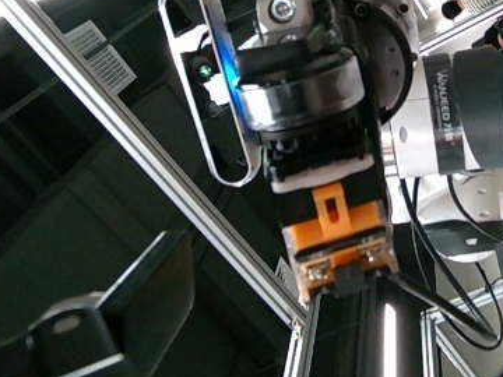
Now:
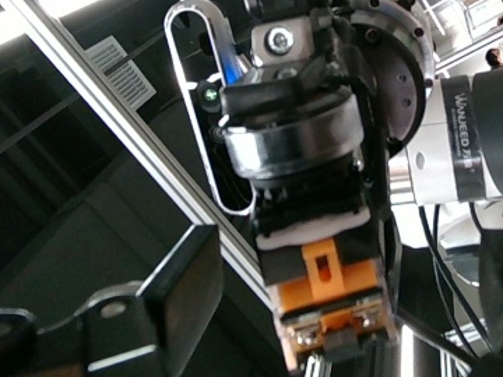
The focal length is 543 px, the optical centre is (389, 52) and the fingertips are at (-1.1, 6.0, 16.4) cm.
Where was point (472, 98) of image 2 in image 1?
[453, 75]
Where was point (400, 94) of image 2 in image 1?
[388, 65]
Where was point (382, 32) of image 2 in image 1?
[370, 7]
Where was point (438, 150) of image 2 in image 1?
[420, 124]
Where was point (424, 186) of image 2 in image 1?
[406, 159]
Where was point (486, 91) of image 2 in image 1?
[467, 68]
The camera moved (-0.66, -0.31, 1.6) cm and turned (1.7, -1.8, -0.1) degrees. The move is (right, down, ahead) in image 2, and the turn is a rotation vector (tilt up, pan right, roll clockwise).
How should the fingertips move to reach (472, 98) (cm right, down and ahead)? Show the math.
Same point in image 1: (453, 75)
Lens distortion: small
With the camera's turn undone = (453, 75) rotated by (-1.7, 1.8, 0.1) degrees = (470, 91)
Parallax in y = 91 - 98 = -7 px, too small to triangulate
Estimated depth ≈ 41.6 cm
Right of the camera = (x - centre x) * depth / focal length = (472 - 389) * 41.6 / 543 = 6.4 cm
Down from the camera = (y - centre y) * depth / focal length = (98 - 52) * 41.6 / 543 = 3.5 cm
Offset = (right, down, depth) - fingertips = (6.4, 3.5, 41.6) - (-1.1, 6.0, 16.4) = (7.5, -2.5, 25.2) cm
Between the fingers? no
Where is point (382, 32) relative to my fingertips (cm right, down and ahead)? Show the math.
Same point in image 1: (370, 7)
Lens distortion: small
With the camera's turn undone = (370, 7) rotated by (-1.7, 1.8, 0.1) degrees = (387, 23)
Parallax in y = 23 - 32 = -9 px, too small to triangulate
Estimated depth ≈ 27.9 cm
Right of the camera = (x - centre x) * depth / focal length = (382 - 389) * 27.9 / 543 = -0.4 cm
Down from the camera = (y - centre y) * depth / focal length = (32 - 52) * 27.9 / 543 = -1.0 cm
Offset = (right, down, depth) - fingertips = (-0.4, -1.0, 27.9) - (-1.1, 6.0, 16.4) = (0.7, -7.0, 11.5) cm
Between the fingers? no
